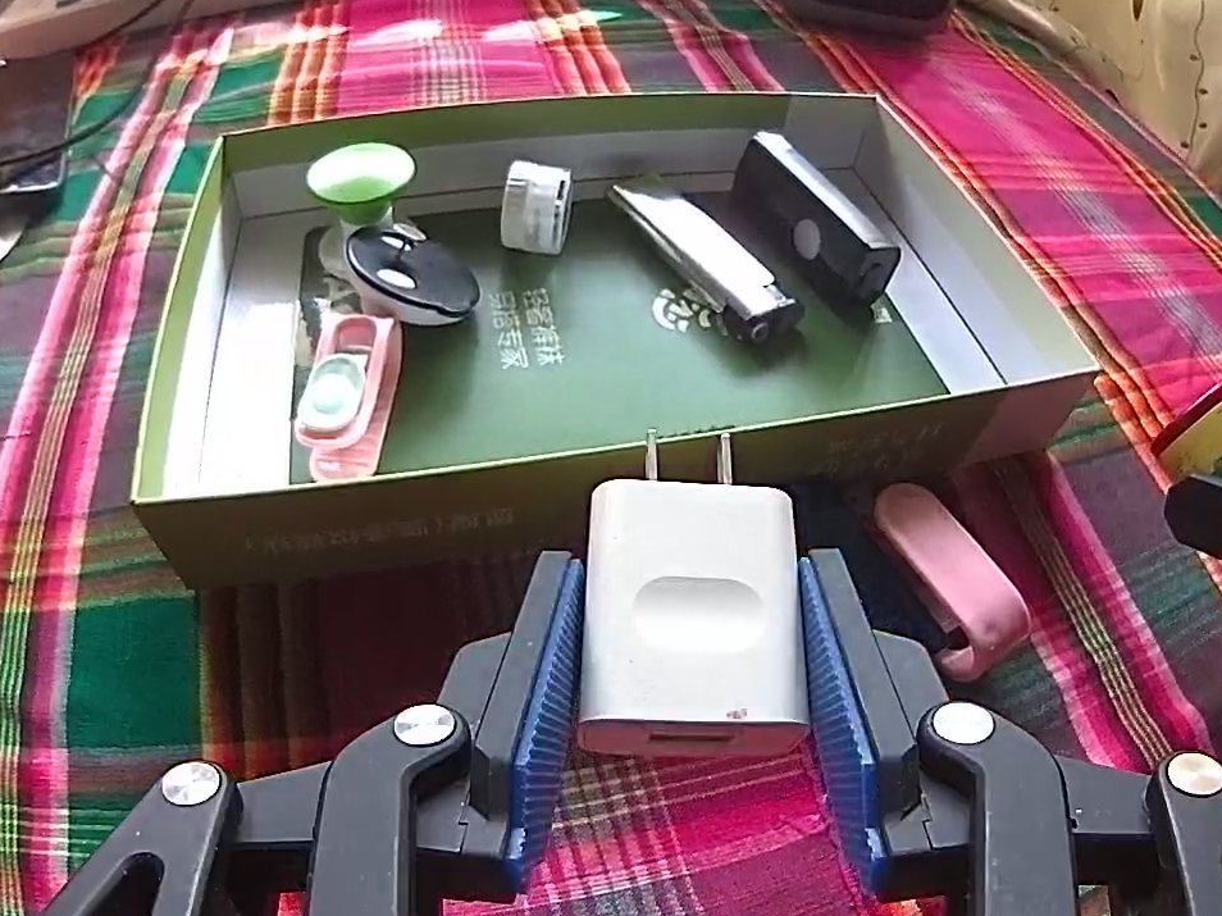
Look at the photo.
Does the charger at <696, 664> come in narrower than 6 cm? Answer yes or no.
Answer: Yes
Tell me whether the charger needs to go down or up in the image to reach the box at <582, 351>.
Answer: Up
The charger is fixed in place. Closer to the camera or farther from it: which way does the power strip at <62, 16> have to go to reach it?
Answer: Closer
